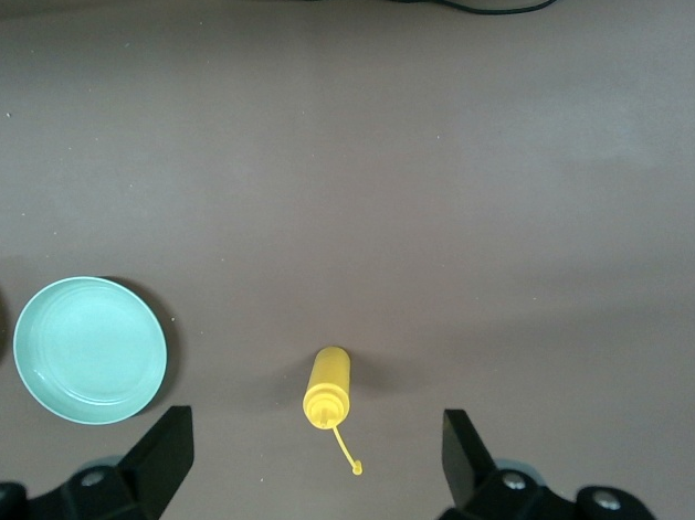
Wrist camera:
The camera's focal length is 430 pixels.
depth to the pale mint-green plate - 0.57 metres
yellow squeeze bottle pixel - (x=326, y=388)
